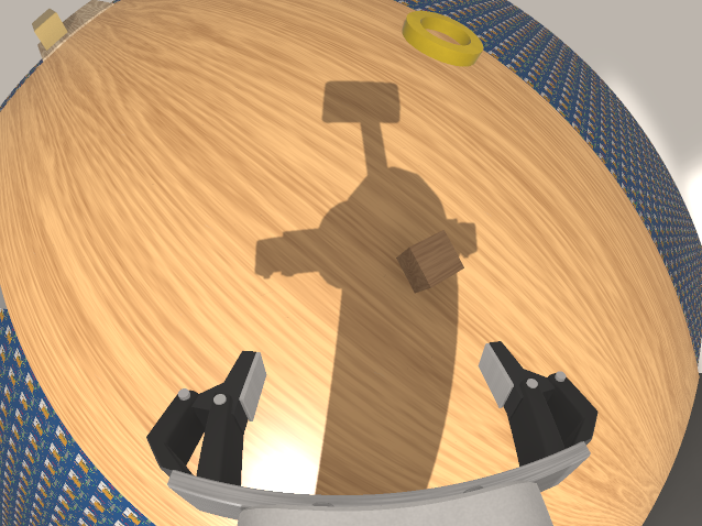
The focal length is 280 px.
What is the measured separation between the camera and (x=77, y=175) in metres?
0.184

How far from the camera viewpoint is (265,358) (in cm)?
18.0

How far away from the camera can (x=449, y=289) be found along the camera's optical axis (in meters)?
0.209

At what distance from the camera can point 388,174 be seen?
0.738ft

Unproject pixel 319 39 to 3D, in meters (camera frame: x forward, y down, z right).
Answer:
(0.261, -0.275, -0.039)

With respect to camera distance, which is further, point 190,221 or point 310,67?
point 310,67

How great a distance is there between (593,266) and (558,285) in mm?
83

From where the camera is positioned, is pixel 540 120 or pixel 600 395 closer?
pixel 600 395

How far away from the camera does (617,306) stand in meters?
0.239

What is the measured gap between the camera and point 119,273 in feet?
0.572

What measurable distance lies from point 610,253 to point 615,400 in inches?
7.76

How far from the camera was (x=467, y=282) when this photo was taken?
0.698 ft

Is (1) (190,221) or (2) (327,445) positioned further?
(1) (190,221)

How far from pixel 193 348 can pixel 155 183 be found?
0.481 ft

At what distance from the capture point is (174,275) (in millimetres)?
182

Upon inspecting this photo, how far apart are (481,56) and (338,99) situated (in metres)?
0.263

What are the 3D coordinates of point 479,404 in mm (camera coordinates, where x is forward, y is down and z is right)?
(191, 117, 106)
